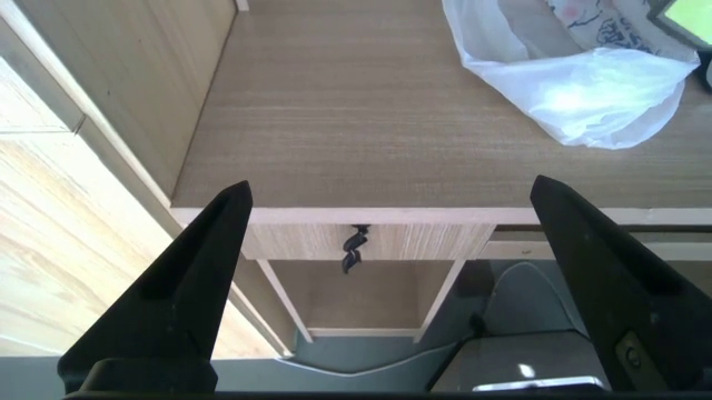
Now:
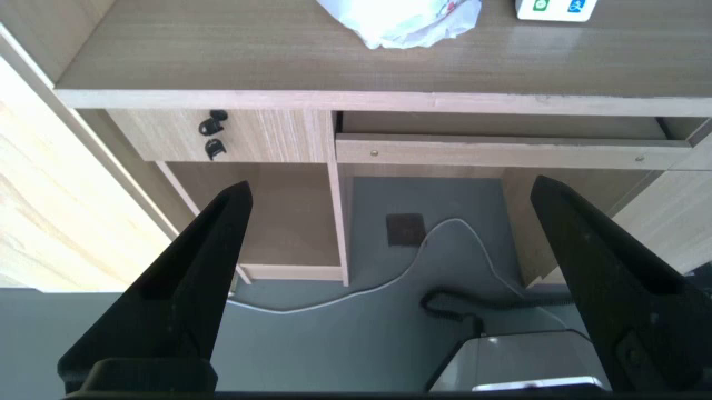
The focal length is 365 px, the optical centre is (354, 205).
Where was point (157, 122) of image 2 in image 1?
[279, 229]
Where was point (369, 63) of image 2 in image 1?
[557, 164]
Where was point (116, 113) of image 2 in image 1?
hidden
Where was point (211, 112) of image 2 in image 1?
[355, 226]
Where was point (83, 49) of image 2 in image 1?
[191, 144]
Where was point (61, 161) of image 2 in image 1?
hidden
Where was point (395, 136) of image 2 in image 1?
hidden
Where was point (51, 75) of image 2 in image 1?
[165, 189]
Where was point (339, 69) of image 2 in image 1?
[524, 174]
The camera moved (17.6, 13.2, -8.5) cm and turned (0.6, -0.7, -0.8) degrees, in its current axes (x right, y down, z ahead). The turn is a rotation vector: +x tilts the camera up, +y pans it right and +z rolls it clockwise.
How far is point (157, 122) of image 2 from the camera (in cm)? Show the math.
Same point in image 1: (279, 229)
Lens distortion: small
Without the rotation = (279, 229) rotated by (-0.6, 0.7, 0.8) degrees = (283, 232)
Shift in x = 283 − 157 = 126 px
Pixels from centre = 283 − 354 = -71 px
Depth = (focal length × move right − pixels from centre × move ahead) ÷ shift = (365 × 17.6 − (-71) × (-8.5)) ÷ 126 = (6424 − 603.5) ÷ 126 = 5820.5 ÷ 126 = 46.2 cm
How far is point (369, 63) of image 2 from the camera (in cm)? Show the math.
Same point in image 1: (557, 164)
Lens distortion: small
Without the rotation = (557, 164) rotated by (-0.6, 0.7, 0.8) degrees = (563, 170)
Shift in x = 563 − 369 = 194 px
Pixels from centre = 563 − 354 = 209 px
Depth = (focal length × move right − pixels from centre × move ahead) ÷ shift = (365 × 17.6 − 209 × (-8.5)) ÷ 194 = (6424 − (-1776.5)) ÷ 194 = 8200.5 ÷ 194 = 42.3 cm
